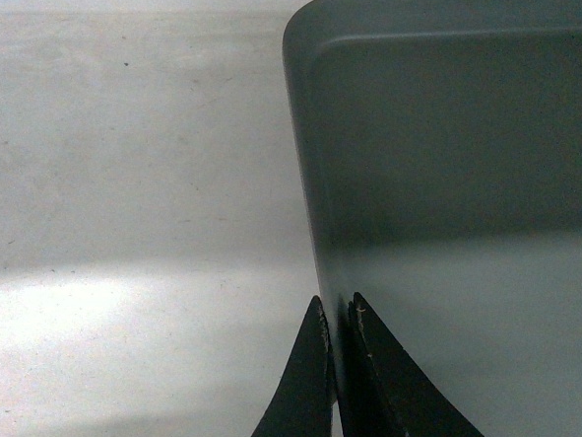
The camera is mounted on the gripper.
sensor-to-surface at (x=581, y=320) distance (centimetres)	10
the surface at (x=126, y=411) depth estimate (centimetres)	14
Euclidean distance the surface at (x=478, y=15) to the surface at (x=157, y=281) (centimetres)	18
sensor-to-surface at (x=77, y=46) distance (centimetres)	27
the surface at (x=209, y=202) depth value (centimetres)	20
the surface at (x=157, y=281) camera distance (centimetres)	17
